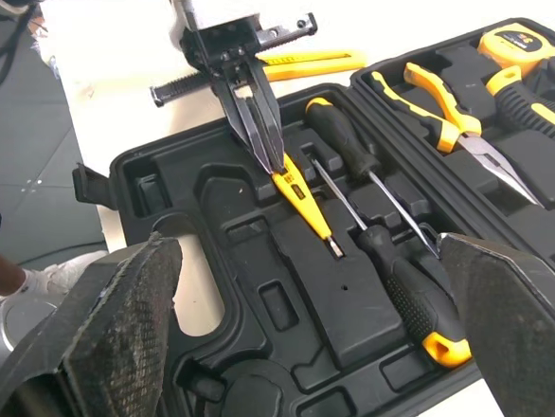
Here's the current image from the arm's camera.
1. How far off is the spot at pixel x=461, y=95 from whoever took this picture?
About 0.280m
2. Is it the case that the small yellow screwdriver seen at x=309, y=207 lies farther from the camera than the black ridged rod seen at x=180, y=84? (Y/N)
N
3. Work out whether the spot at pixel x=318, y=294 or the spot at pixel x=137, y=142 is the more distant one.
The spot at pixel x=137, y=142
4. Give the depth of the spot at pixel x=474, y=210 relative to the camera.
About 0.218m
5. What's the distance from my viewpoint to the spot at pixel x=349, y=171?
About 0.257m
6. How far is the small yellow screwdriver seen at x=309, y=207 to the black ridged rod seen at x=180, y=84?
About 0.136m
7. How far off is the spot at pixel x=268, y=99 from whoever took this picture?
About 0.252m
